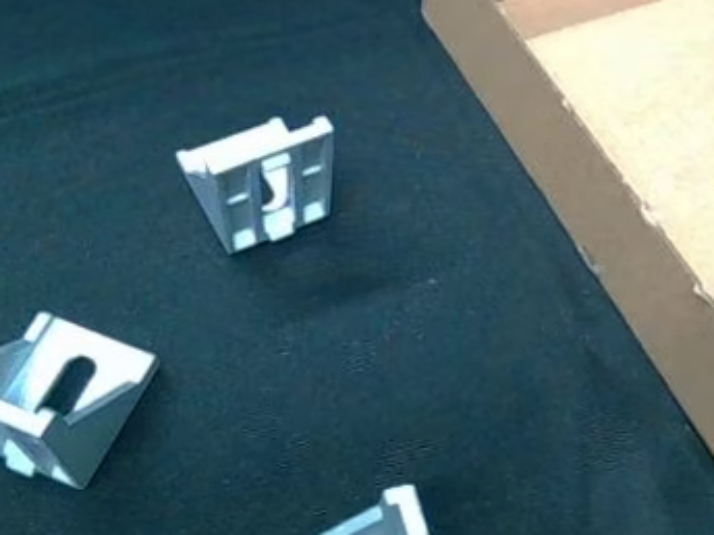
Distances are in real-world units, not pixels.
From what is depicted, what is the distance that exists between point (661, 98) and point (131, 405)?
0.205 metres

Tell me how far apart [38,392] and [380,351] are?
9.2cm

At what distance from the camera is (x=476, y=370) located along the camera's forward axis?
23.0 cm

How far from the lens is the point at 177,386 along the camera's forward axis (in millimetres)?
222

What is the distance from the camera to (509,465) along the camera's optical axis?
215mm

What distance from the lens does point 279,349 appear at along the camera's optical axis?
0.753ft

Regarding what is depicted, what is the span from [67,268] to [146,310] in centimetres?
2.8

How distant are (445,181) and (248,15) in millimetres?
98

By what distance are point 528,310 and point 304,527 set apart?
91 mm

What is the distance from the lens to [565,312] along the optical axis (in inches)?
9.49

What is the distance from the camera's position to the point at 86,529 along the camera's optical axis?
20.0 cm

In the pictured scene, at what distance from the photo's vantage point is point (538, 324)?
0.782 ft

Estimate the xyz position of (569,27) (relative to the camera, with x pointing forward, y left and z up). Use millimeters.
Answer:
(303, -78, 88)

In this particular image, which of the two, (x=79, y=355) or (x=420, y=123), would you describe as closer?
(x=79, y=355)

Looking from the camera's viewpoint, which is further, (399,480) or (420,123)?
(420,123)

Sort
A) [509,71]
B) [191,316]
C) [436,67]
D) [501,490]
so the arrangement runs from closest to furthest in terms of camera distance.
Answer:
[501,490], [191,316], [509,71], [436,67]

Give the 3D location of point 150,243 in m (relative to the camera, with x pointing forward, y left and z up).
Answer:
(0.246, 0.061, 0.007)

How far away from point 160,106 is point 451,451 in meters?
0.148

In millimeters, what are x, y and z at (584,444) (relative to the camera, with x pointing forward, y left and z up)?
(220, -62, -49)

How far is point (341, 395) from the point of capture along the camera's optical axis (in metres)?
0.223

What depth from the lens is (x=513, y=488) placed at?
21.2 centimetres

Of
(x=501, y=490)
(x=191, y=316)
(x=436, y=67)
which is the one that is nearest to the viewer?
(x=501, y=490)
